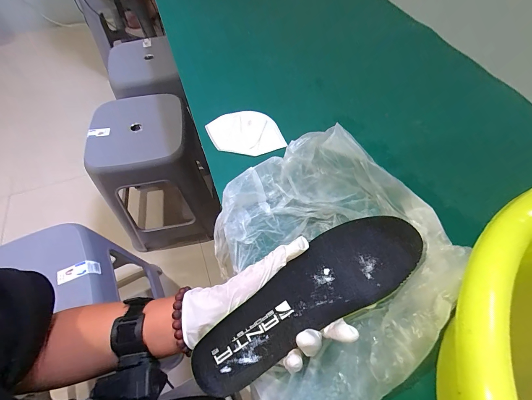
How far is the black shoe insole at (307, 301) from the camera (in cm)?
29.4
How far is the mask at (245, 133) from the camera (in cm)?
49.1
